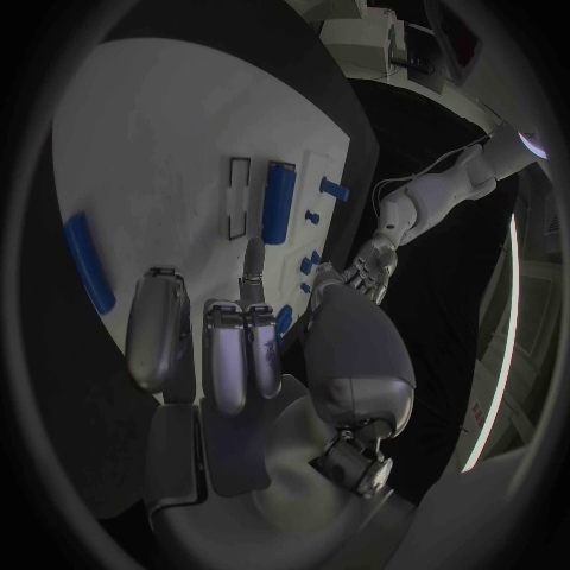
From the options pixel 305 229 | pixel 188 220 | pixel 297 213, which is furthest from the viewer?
pixel 305 229

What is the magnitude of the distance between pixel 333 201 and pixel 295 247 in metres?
0.135

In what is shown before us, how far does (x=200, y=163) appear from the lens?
0.305 feet

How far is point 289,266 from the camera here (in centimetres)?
26.5

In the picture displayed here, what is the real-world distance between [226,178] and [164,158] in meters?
0.052

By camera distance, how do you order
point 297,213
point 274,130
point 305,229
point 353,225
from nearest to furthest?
point 274,130, point 297,213, point 305,229, point 353,225

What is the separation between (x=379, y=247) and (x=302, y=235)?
20.9 centimetres

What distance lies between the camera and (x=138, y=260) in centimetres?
8.4

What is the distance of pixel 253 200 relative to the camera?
0.133 m

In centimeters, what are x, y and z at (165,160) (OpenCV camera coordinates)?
(-7.3, -6.3, 7.4)

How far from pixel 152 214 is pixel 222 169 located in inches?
2.34

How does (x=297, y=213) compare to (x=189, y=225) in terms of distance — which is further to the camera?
(x=297, y=213)

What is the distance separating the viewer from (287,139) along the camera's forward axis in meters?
0.144

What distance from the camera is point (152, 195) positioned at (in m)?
0.076

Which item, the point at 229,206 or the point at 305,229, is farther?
the point at 305,229

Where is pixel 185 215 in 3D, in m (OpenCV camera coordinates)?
(-0.071, -0.041, 0.102)

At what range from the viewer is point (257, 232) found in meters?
0.152

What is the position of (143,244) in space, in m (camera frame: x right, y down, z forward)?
(-0.094, -0.022, 0.083)

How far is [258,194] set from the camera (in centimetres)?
13.3

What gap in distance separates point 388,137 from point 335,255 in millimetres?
1130

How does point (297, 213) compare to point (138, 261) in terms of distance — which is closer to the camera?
point (138, 261)

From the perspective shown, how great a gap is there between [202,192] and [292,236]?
0.148 meters

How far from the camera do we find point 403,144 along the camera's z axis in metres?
0.829
